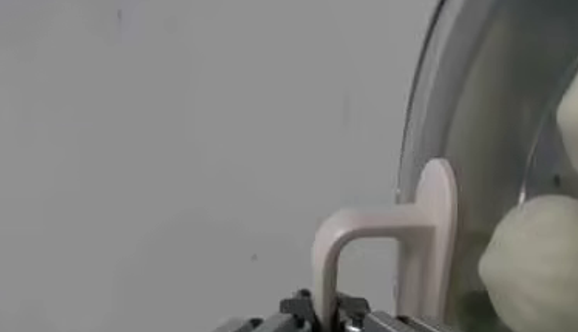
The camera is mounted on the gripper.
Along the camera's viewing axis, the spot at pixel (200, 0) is 0.479 m out.
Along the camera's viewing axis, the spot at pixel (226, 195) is 0.502 m out.
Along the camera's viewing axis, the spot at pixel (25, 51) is 0.475 m out.
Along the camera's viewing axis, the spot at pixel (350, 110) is 0.501 m out.
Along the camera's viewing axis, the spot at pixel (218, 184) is 0.500 m out.
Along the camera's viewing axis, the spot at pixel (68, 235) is 0.493 m out.
